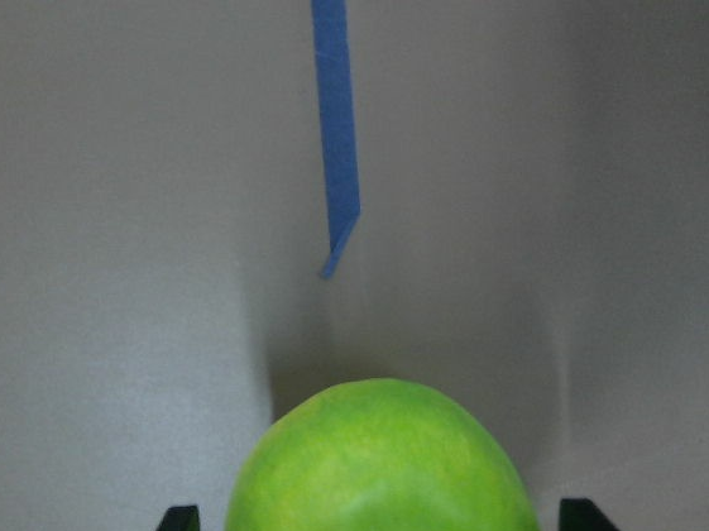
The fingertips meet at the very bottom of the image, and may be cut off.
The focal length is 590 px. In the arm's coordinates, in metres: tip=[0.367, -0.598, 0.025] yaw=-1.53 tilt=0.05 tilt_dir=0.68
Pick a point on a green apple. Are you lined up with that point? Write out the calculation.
Green apple: pixel (375, 498)
Going straight down, the gripper lands at: (376, 516)
Offset right in the picture ~ -0.001 m
Offset up in the picture ~ 0.015 m
Picture right, in the arm's axes = (cos(yaw), sin(yaw)) = (cos(-1.53), sin(-1.53)) = (0.041, -0.999)
Picture up, in the arm's axes = (-sin(yaw), cos(yaw)) = (0.999, 0.041)
Move = offset right * picture right + offset up * picture up = -0.001 * (0.041, -0.999) + 0.015 * (0.999, 0.041) = (0.015, 0.002) m
Goal = tip + move = (0.367, -0.598) + (0.015, 0.002) = (0.382, -0.596) m
Length of the move = sqrt(0.015**2 + 0.002**2) = 0.015 m
Lined up (within 0.02 m)? 0.015 < 0.02, so yes
